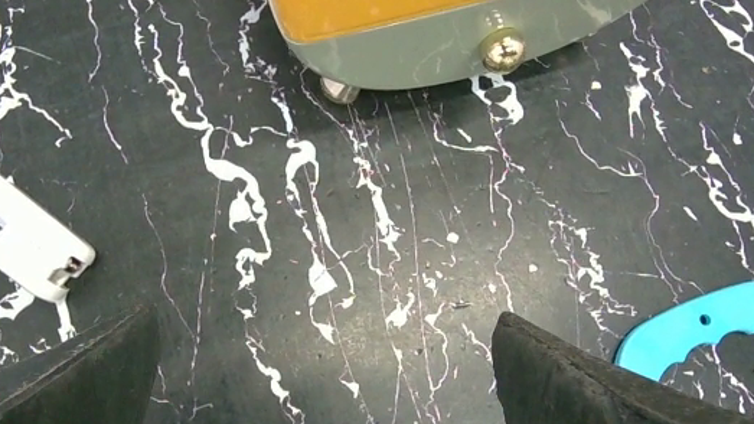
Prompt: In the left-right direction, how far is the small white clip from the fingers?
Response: Left 15.7cm.

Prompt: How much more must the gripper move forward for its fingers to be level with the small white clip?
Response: About 11.0cm.

